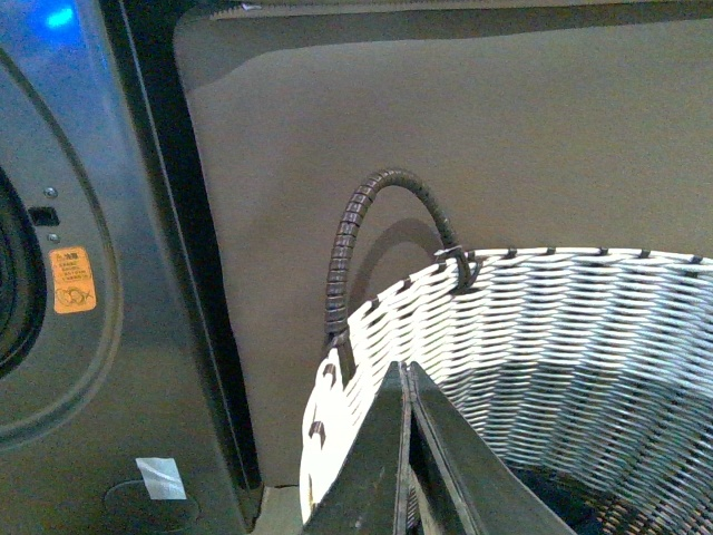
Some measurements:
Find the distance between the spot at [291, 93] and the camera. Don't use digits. three hundred five millimetres
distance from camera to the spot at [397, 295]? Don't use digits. two hundred ninety-eight millimetres
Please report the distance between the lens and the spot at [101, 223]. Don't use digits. three hundred forty millimetres
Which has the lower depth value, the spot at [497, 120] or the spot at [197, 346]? the spot at [497, 120]
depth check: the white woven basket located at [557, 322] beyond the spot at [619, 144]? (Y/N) Y
